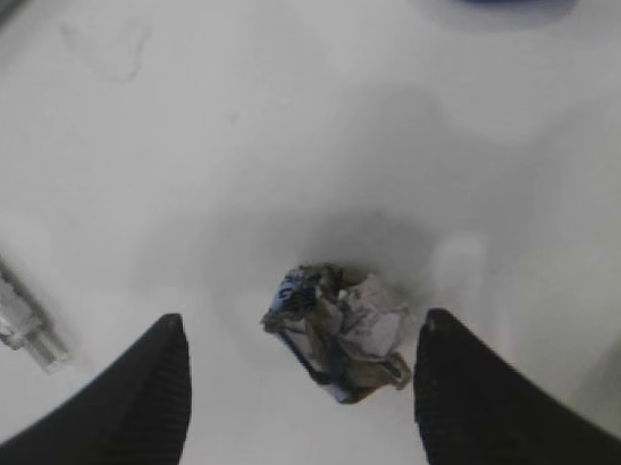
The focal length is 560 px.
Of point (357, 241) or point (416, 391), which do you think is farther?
point (357, 241)

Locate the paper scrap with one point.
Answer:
[340,328]

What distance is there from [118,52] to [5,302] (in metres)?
0.071

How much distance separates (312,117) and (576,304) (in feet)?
0.273

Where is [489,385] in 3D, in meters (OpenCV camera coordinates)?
(0.028, 0.024, 0.088)

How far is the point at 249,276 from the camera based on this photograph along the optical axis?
14.9 centimetres

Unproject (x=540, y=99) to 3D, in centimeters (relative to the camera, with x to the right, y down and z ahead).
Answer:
(5.4, -3.1, 13.1)

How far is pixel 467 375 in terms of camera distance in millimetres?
92

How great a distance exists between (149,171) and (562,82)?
0.103 metres

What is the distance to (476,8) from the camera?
126mm

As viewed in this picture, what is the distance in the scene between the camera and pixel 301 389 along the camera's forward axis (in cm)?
15.8

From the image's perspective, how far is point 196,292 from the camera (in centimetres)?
15.1

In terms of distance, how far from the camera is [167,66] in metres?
0.134

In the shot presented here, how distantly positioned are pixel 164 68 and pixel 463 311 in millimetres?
98

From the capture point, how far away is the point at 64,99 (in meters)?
0.138

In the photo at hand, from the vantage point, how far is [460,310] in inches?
5.84

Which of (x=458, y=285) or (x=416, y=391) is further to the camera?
(x=458, y=285)
